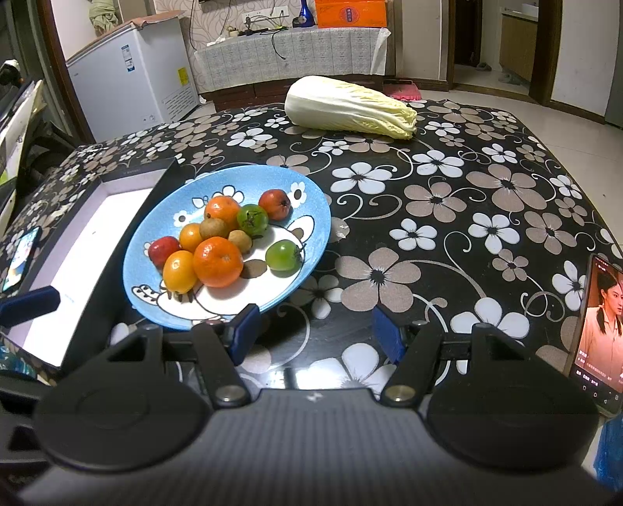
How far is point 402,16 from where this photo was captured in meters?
1.49

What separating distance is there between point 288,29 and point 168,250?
1.87 m

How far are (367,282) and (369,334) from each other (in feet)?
0.15

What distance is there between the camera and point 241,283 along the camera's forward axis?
0.24 m

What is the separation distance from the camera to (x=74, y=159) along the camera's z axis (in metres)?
0.59

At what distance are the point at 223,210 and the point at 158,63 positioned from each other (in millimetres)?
1949

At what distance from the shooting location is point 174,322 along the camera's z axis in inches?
7.61

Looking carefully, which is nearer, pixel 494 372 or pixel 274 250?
pixel 494 372

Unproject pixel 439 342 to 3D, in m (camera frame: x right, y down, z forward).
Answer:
(0.037, 0.031, 0.078)

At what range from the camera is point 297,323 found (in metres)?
0.22

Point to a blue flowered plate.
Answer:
(315, 234)

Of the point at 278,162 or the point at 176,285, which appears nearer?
the point at 176,285

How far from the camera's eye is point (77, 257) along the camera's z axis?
0.30 meters

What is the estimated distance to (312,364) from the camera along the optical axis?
7.60 inches

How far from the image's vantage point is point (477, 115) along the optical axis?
460mm

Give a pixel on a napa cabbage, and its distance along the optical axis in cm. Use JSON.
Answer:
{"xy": [351, 103], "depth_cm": 38.4}

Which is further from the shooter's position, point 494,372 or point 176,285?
point 176,285

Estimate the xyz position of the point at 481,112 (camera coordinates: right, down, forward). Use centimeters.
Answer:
(33.2, -25.6, 47.2)

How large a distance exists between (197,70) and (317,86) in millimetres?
2119
